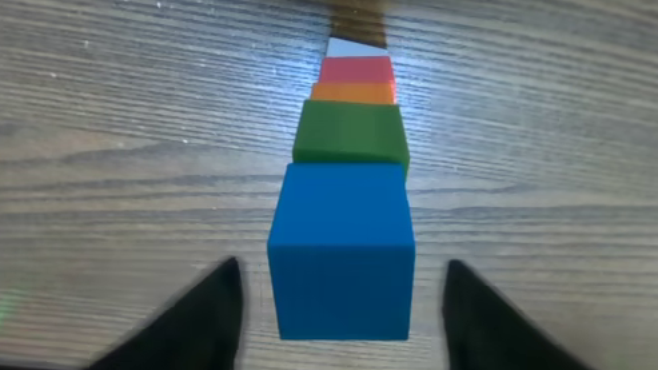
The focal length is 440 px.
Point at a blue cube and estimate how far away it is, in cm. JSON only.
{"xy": [341, 237], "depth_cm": 7.8}
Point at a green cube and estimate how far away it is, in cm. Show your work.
Position in the image: (350, 132)
Edge pixels: (297, 128), (405, 139)
Size in the image = √((405 − 297)² + (139 − 128)²) = 109 px
True size ≈ 2.6 cm
Depth = focal length × true size / size in the image = 440 × 2.6 / 109 = 10.5 cm
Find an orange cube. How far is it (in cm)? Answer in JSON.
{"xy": [374, 94], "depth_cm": 12.5}
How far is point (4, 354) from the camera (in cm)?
29.8
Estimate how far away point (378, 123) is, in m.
0.110
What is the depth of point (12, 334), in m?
0.288
